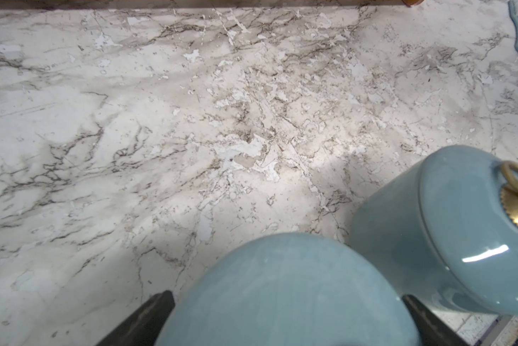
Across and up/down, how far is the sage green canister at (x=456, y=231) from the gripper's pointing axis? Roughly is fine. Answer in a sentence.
To line the gripper up with the sage green canister at (x=456, y=231) in its own frame, it should move 7 cm right and 2 cm up.
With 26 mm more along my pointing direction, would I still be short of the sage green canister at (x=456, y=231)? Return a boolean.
false
